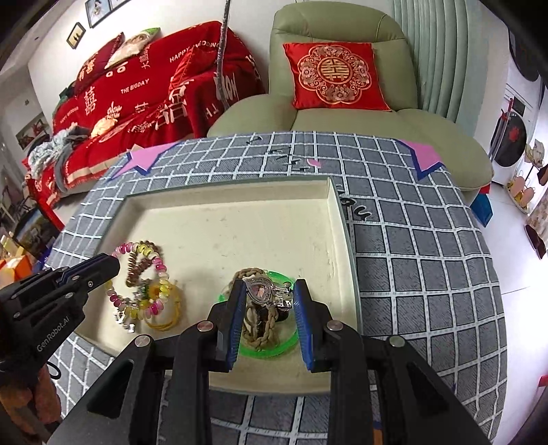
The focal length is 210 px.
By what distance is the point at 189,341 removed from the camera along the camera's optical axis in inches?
2.56

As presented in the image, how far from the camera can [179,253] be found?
21.7cm

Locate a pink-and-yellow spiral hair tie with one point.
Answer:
[159, 269]

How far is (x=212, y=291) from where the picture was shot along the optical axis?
7.34 inches

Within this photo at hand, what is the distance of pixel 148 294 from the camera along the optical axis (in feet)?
0.583

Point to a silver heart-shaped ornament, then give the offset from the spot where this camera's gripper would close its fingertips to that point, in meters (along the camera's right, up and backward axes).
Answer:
(261, 291), offset (-0.006, -0.005, -0.019)

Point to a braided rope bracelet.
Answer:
(267, 334)

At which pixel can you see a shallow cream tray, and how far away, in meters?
(222,200), 0.252 meters

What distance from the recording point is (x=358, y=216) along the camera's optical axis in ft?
0.729

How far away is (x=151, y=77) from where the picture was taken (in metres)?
0.982

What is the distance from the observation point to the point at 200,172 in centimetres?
30.8

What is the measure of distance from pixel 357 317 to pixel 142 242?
22.6cm

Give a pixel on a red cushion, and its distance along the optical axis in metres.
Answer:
(334, 75), 0.620 metres

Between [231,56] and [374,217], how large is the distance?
4.235ft

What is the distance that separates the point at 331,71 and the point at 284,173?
0.688 metres

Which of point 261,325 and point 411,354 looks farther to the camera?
point 261,325

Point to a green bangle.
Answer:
(287, 345)

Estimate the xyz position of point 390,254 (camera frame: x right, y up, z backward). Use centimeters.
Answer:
(12.5, -2.1, -18.8)

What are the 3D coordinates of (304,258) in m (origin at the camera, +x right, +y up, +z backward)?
(0.035, -0.023, -0.198)

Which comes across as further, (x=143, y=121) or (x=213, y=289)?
(x=143, y=121)

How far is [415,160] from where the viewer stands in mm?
282

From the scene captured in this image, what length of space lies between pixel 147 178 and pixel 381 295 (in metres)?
0.389

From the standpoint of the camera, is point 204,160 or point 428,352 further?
point 204,160
